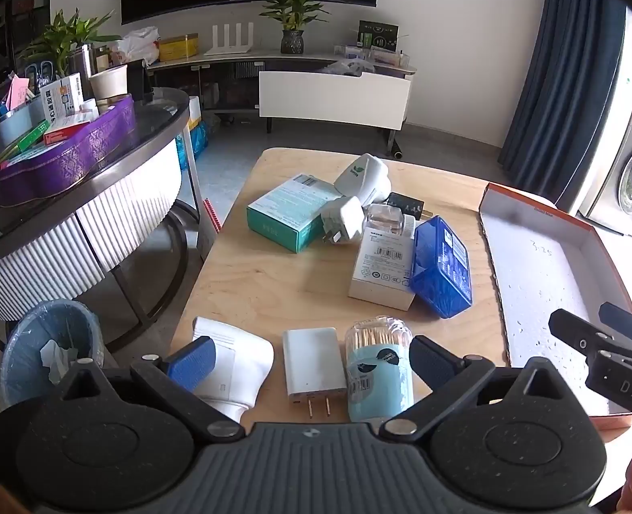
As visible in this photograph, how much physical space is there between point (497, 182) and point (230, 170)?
1.257 m

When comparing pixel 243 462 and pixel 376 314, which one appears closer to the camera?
pixel 243 462

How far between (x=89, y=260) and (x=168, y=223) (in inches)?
19.10

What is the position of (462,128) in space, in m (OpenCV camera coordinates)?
(0.829, -0.741, 1.463)

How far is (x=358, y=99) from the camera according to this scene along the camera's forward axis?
1.055m

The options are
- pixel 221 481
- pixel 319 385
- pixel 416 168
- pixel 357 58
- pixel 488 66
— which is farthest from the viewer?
pixel 488 66

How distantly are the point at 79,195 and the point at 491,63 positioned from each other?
5.766 ft

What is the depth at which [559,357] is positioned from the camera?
21.1 centimetres

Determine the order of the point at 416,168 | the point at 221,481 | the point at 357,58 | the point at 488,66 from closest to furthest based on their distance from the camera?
the point at 221,481 < the point at 416,168 < the point at 357,58 < the point at 488,66

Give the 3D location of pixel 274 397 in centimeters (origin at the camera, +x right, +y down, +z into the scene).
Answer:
(-2.8, 9.4, 18.5)

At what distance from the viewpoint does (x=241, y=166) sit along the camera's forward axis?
1174mm

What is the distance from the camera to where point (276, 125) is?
1481mm

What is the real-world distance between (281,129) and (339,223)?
1.341 metres

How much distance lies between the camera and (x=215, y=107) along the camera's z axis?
126.8 centimetres

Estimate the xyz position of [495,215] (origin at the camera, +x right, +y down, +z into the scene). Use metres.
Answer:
(0.263, -0.064, 0.383)

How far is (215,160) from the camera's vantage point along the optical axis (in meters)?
1.206

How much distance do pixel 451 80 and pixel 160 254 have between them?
5.108 ft

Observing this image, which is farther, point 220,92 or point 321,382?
point 220,92

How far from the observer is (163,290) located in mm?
695

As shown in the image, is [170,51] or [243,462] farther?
[170,51]

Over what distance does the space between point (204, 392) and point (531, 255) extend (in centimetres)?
40.1

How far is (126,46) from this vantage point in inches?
37.30

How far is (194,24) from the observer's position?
113.1 cm
